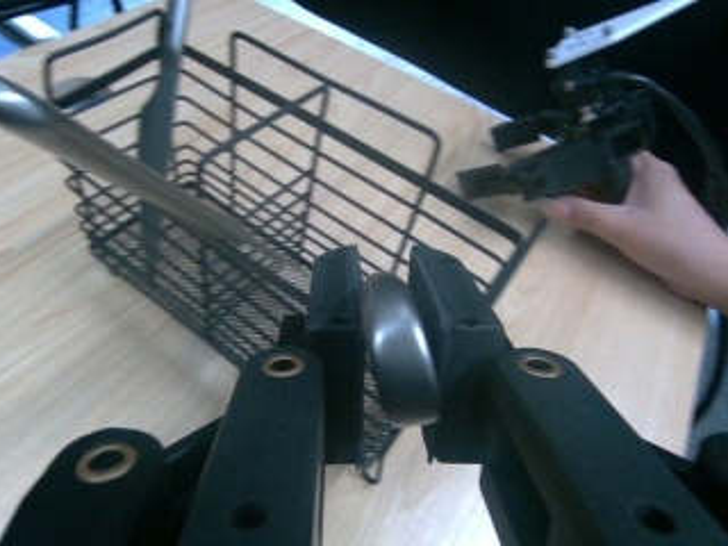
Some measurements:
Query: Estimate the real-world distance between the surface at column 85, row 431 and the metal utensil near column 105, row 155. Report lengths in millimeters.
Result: It comes to 202 mm.
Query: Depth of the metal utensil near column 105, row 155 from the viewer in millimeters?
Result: The camera is 96 mm from the metal utensil near column 105, row 155.
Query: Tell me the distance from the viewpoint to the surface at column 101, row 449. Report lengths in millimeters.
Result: Approximately 55 mm.
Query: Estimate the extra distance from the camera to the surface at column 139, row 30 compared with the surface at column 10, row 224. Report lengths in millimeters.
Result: 169 mm more distance.
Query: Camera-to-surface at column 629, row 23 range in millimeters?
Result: Roughly 319 mm.
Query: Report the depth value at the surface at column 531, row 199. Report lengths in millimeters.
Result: I'd estimate 355 mm.
